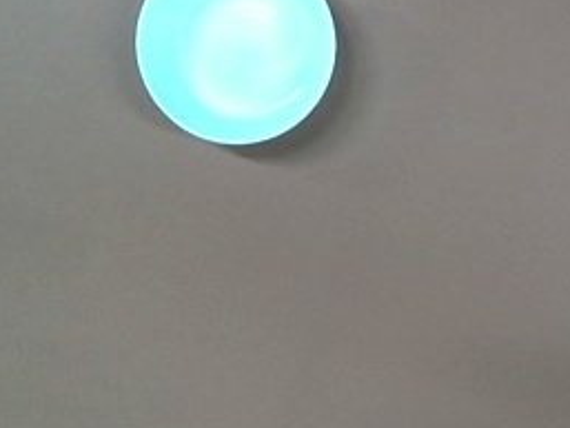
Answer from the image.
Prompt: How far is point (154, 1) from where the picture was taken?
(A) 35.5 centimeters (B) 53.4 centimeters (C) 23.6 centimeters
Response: (B) 53.4 centimeters

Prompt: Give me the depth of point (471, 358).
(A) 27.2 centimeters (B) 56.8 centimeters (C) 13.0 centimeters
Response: (B) 56.8 centimeters

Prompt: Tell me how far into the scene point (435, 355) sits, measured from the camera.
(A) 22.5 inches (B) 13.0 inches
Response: (A) 22.5 inches

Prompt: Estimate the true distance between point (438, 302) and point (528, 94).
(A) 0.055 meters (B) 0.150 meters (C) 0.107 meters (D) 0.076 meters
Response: (B) 0.150 meters

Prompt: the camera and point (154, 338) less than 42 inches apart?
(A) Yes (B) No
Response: (A) Yes

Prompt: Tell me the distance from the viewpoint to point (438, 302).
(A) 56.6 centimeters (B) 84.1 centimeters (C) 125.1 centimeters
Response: (A) 56.6 centimeters

